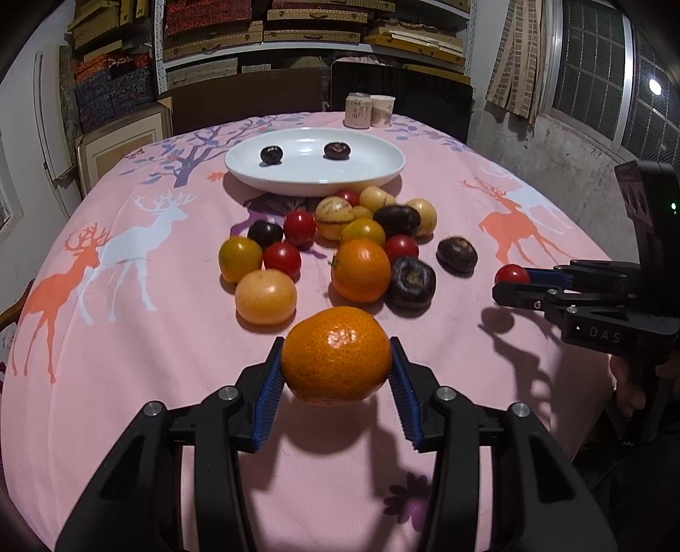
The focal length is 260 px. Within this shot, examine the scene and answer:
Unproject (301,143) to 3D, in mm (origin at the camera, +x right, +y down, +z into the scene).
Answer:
(-62, -243, 417)

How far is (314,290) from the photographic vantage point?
0.671 feet

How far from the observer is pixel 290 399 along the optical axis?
14.2cm

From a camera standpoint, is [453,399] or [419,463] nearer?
[453,399]

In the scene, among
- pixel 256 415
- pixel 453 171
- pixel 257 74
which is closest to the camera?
pixel 256 415

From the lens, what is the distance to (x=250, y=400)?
73 mm

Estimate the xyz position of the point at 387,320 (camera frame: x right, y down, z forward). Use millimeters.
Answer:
(38, 30, 187)

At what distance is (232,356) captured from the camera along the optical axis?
15.8 cm

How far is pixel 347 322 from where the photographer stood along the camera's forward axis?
0.321 ft

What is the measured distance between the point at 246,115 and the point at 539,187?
1.726 metres

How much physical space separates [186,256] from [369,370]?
212mm

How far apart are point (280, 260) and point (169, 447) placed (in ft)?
0.517

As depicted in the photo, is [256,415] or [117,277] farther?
[117,277]

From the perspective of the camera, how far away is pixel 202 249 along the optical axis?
232 millimetres

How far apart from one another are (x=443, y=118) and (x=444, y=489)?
1.869m

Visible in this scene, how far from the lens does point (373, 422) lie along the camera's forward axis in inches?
5.24

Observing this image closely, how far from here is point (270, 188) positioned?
26.9cm

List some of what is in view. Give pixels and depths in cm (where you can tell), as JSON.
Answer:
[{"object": "can", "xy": [356, 111], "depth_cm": 53.3}, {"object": "paper cup", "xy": [382, 111], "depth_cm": 55.7}, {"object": "orange mandarin", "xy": [335, 353], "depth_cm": 9.0}, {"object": "tomato", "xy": [511, 274], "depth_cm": 16.4}, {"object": "white oval plate", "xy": [373, 170]}]
